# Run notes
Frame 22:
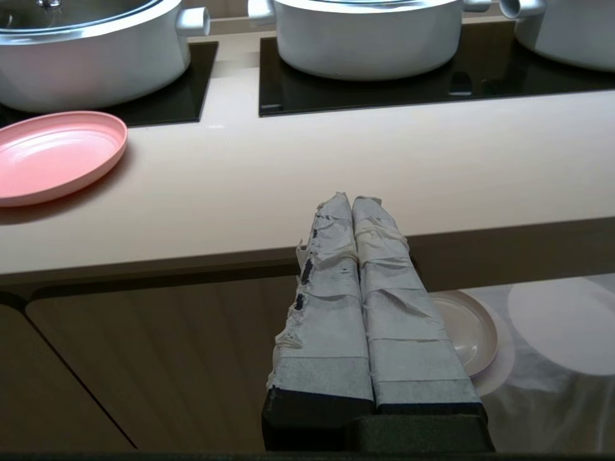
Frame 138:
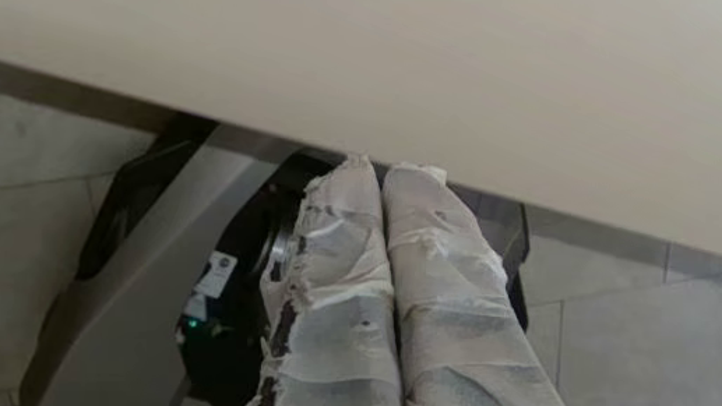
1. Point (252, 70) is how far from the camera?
31.0 cm
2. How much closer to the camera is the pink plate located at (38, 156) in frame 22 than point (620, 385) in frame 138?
108.0 cm
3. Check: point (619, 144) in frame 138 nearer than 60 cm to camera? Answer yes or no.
yes
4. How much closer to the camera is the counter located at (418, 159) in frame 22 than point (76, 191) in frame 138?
77.1 cm
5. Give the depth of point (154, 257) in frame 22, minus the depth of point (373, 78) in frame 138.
6.7 cm
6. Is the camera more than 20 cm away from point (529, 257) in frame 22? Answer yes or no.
yes
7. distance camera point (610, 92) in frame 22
59.7 cm
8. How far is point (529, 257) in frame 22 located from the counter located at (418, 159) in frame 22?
16.2 cm
